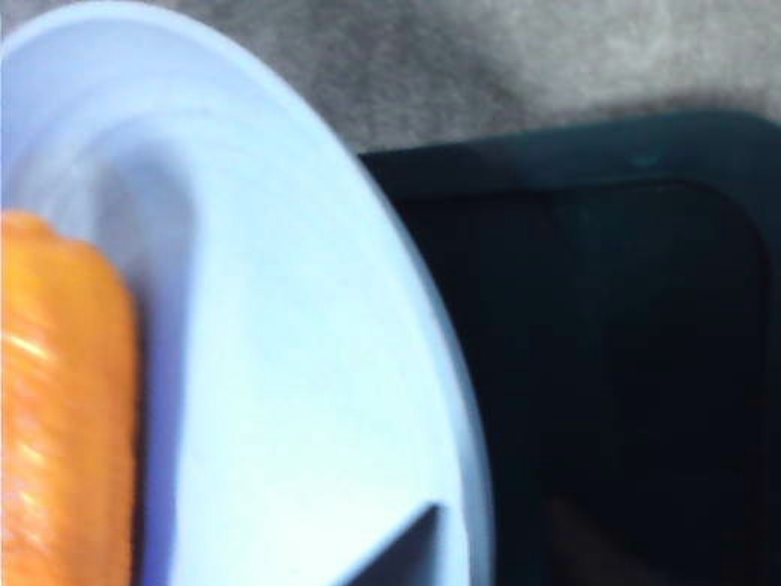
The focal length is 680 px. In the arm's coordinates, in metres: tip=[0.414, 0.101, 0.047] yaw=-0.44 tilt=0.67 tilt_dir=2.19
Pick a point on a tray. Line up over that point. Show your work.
Tray: at (648, 376)
Spot straight below the gripper: (525, 509)
Error right in the image ≈ 0.024 m
Error up in the image ≈ 0.028 m
Image right, in the arm's axes = (cos(yaw), sin(yaw)) = (cos(-0.44), sin(-0.44)) = (0.905, -0.426)
Image up, in the arm's axes = (-sin(yaw), cos(yaw)) = (0.426, 0.905)
Move = error right × image right + error up × image up = 0.024 × (0.905, -0.426) + 0.028 × (0.426, 0.905) = (0.034, 0.015) m
Target = tip + move = (0.414, 0.101) + (0.034, 0.015) = (0.448, 0.116) m
Length of the move = √(0.034² + 0.015²) = 0.037 m
Lined up already (within 0.02 m)? 0.037 ≥ 0.02, so no
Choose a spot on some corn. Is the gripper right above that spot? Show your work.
Corn: at (60, 481)
Spot straight below the gripper: (525, 509)
Error right in the image ≈ -0.100 m
Error up in the image ≈ -0.002 m
Image right, in the arm's axes = (cos(yaw), sin(yaw)) = (cos(-0.44), sin(-0.44)) = (0.905, -0.426)
Image up, in the arm's axes = (-sin(yaw), cos(yaw)) = (0.426, 0.905)
Move = error right × image right + error up × image up = -0.100 × (0.905, -0.426) + (-0.002) × (0.426, 0.905) = (-0.091, 0.041) m
Target = tip + move = (0.414, 0.101) + (-0.091, 0.041) = (0.323, 0.142) m
Length of the move = √((-0.091)² + 0.041²) = 0.100 m
Lined up (within 0.02 m)? 0.100 ≥ 0.02, so no
